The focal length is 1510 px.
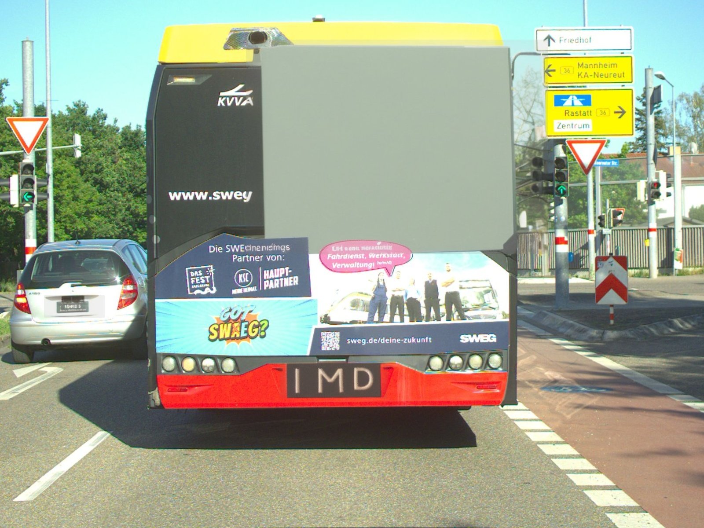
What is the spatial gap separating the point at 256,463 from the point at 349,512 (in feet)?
6.21

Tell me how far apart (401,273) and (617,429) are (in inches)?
124

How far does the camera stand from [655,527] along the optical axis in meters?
8.12

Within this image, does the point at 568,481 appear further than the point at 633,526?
Yes

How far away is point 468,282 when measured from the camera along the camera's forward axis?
10083 mm

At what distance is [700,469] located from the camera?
33.5 ft

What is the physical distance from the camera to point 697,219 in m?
65.3

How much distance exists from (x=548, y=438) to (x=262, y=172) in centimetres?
334

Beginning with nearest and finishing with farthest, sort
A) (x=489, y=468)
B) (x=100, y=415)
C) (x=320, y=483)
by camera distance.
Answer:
(x=320, y=483), (x=489, y=468), (x=100, y=415)

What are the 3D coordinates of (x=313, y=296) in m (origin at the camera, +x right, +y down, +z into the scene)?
(-0.26, 0.21, 10.04)

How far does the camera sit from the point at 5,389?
53.0 feet

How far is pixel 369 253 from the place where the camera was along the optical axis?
1045cm

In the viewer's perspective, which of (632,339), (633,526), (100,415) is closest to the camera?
(633,526)

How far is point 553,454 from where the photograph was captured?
35.7 feet

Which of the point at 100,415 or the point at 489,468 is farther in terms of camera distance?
the point at 100,415

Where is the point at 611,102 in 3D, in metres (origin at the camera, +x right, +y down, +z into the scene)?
(5.26, -3.26, 30.52)

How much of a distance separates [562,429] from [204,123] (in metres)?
4.20

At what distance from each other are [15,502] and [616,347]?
44.3 feet

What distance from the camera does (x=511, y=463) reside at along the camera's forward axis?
10.5m

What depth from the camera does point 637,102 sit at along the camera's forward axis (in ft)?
100

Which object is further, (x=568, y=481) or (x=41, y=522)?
(x=568, y=481)

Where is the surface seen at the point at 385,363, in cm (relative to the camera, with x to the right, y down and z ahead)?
(22, 66, 1009)

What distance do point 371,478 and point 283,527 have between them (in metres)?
1.76
